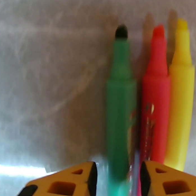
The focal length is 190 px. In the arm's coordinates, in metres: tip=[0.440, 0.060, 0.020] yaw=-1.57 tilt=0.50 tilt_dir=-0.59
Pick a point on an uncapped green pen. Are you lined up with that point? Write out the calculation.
Uncapped green pen: at (120, 96)
Going straight down, the gripper lands at: (118, 163)
Offset right in the picture ≈ 0.000 m
Offset up in the picture ≈ 0.037 m
Picture right, in the arm's axes = (cos(yaw), sin(yaw)) = (cos(-1.57), sin(-1.57)) = (0.001, -1.000)
Picture up, in the arm's axes = (-sin(yaw), cos(yaw)) = (1.000, 0.001)
Move = offset right · picture right + offset up · picture up = 0.000 · (0.001, -1.000) + 0.037 · (1.000, 0.001) = (0.037, 0.000) m
Target = tip + move = (0.440, 0.060) + (0.037, 0.000) = (0.477, 0.060) m
Distance to move = √(0.037² + 0.000²) = 0.037 m
Lined up (within 0.02 m)? 0.037 ≥ 0.02, so no
